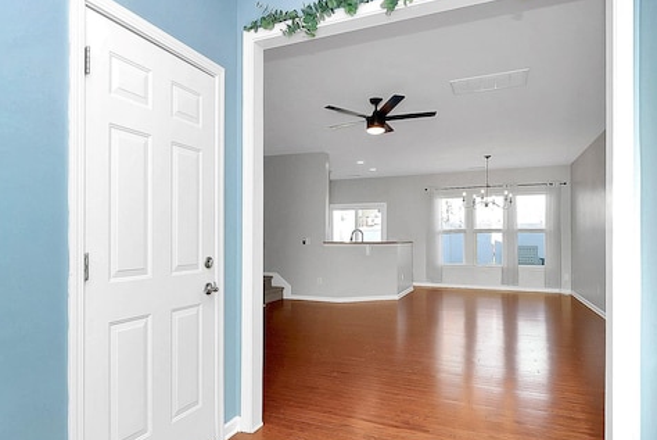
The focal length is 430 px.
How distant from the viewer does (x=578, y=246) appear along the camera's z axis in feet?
28.3

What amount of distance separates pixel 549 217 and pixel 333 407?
27.3 ft

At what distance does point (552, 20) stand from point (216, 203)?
279 cm

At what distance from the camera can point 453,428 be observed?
2.59 m

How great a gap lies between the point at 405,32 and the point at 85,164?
2.69 meters

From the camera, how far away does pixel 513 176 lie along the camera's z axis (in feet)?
32.3

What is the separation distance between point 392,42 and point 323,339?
124 inches

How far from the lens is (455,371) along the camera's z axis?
370cm

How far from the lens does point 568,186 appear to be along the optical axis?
9.45m

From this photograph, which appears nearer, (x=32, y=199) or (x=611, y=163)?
(x=32, y=199)

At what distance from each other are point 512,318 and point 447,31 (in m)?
4.43

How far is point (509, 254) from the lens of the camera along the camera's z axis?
9907mm

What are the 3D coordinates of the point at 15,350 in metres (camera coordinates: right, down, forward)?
(-1.01, 0.42, 1.29)

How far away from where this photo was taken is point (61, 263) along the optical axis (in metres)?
1.45

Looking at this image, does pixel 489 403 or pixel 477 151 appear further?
pixel 477 151

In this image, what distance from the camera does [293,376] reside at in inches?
137

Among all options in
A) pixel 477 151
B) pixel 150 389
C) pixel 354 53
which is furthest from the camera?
pixel 477 151

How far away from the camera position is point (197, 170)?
2174mm

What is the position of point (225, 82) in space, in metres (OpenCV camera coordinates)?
(-0.59, -0.77, 2.41)

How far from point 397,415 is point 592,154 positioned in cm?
641

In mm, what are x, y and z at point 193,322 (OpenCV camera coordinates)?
(-698, 529, 2122)

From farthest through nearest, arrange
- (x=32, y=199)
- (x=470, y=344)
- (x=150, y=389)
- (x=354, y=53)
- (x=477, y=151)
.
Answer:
(x=477, y=151) > (x=470, y=344) > (x=354, y=53) > (x=150, y=389) > (x=32, y=199)
